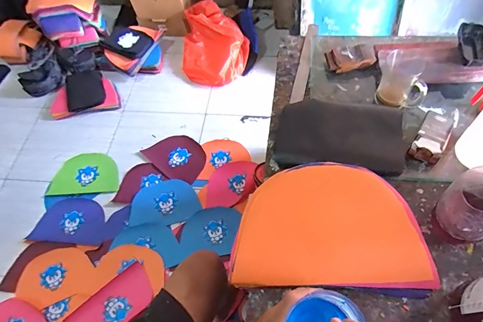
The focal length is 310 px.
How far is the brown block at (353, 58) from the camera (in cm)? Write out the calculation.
Endpoints: (326, 63), (374, 52)
Real size ~ 10.7 cm
Apparent size = sqrt((374 - 326)**2 + (63 - 52)**2) = 49 px
Depth = focal length * real size / apparent size = 310 * 10.7 / 49 = 67.7 cm
